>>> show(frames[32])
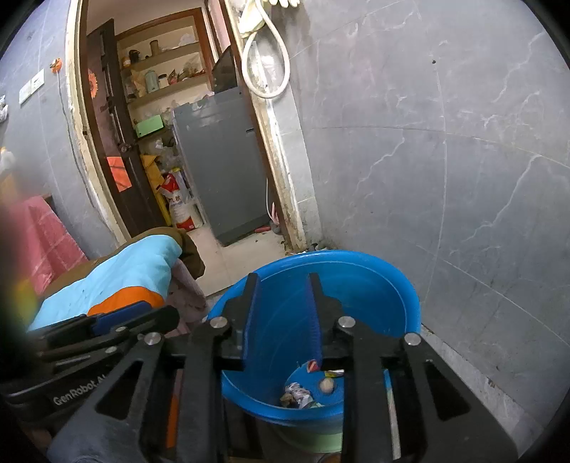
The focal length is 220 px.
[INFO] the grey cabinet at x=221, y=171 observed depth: 112 centimetres
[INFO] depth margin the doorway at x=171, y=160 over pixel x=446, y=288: 109 centimetres
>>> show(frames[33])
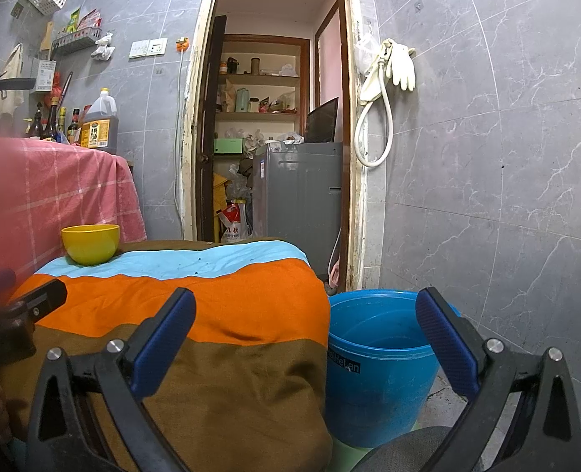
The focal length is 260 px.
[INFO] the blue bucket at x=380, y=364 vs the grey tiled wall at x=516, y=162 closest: The blue bucket
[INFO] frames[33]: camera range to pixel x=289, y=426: 16 centimetres
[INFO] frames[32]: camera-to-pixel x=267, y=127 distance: 79 centimetres
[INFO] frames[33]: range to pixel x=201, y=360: 20 centimetres
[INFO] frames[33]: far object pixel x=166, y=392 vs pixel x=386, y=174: Pixel x=386, y=174
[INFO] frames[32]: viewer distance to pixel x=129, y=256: 24 centimetres
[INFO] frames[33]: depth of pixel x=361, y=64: 86 centimetres
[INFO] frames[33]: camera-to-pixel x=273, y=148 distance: 128 centimetres
